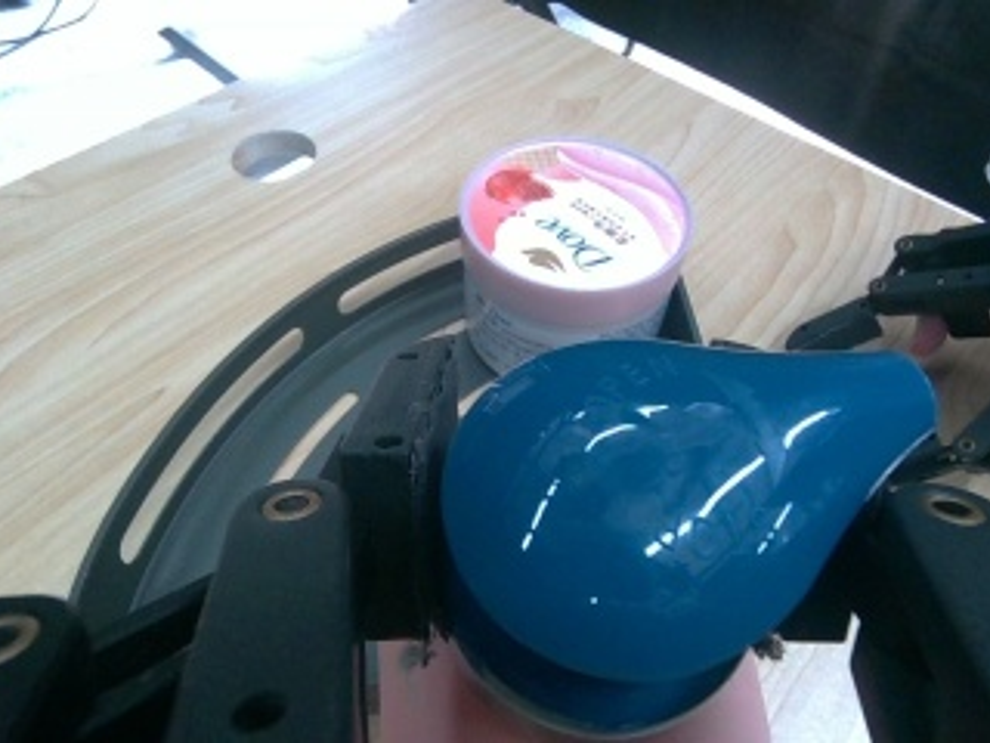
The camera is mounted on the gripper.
Q1. Give me the width of the glossy blue teardrop cap at pixel <663, 475>, please. No need to be exact. Spell it out.
A1. five centimetres

